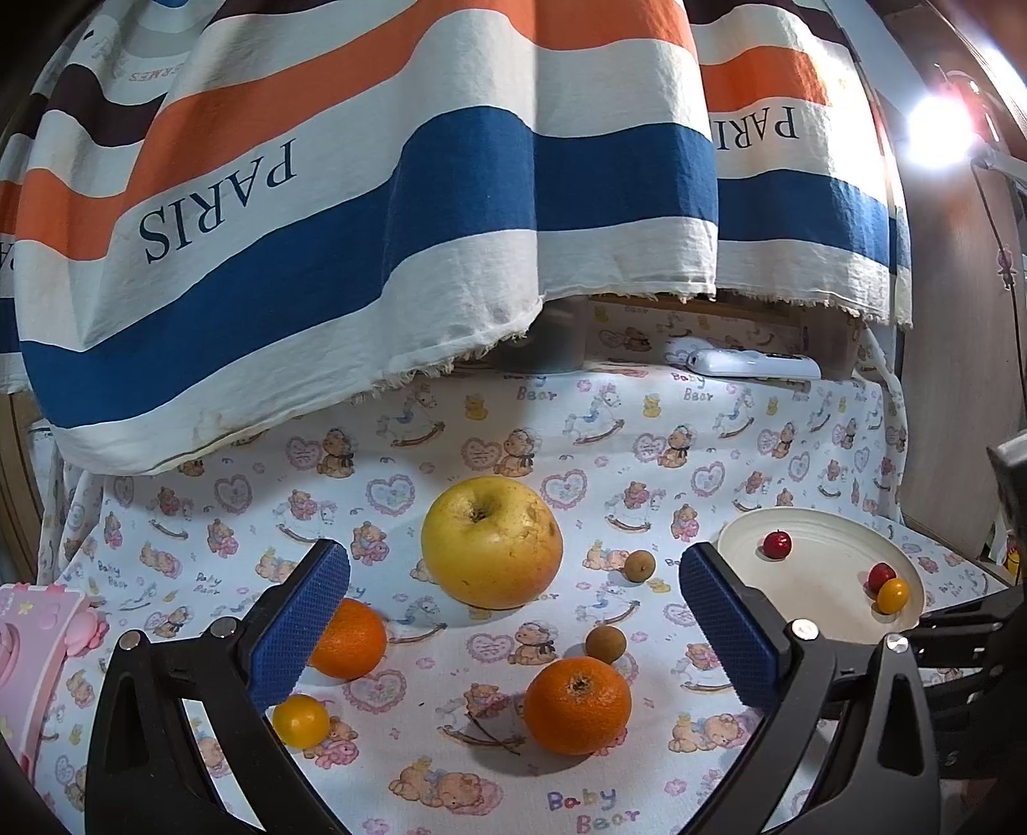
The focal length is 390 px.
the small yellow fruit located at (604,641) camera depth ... 0.194 m.
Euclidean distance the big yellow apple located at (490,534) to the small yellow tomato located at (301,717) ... 0.144 m.
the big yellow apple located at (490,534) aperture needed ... 0.082 m.
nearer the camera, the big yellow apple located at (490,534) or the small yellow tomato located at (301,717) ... The small yellow tomato.
